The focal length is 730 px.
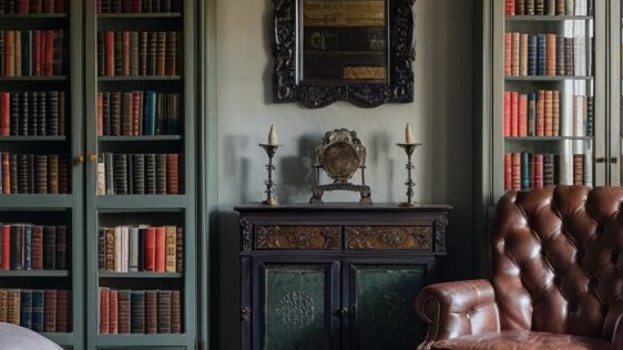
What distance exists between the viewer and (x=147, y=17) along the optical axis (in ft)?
11.8

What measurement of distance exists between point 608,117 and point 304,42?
1.56m

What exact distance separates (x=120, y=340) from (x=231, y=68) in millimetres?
1464

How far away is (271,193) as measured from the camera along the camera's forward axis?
11.7ft

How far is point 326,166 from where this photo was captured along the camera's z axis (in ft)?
12.0

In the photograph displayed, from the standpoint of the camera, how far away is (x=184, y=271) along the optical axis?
11.5 ft

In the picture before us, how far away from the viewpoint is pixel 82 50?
11.5ft

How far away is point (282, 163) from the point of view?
3832 mm

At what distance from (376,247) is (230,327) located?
991 millimetres

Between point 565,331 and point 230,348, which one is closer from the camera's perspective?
point 565,331

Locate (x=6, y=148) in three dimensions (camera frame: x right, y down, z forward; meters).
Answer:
(-1.52, -0.13, 3.77)

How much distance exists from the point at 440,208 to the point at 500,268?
16.5 inches

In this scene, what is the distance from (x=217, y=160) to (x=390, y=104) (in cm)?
95

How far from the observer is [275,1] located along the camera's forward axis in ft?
12.4

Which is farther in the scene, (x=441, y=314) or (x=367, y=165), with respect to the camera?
(x=367, y=165)

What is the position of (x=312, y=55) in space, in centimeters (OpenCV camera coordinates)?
(1, -62, 380)

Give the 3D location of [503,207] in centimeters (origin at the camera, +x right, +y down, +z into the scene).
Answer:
(85, 14, 316)

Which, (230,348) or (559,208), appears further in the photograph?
(230,348)

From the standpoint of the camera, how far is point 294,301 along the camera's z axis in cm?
340

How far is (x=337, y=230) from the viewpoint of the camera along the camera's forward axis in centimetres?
338

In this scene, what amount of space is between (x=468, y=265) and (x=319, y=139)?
3.31ft
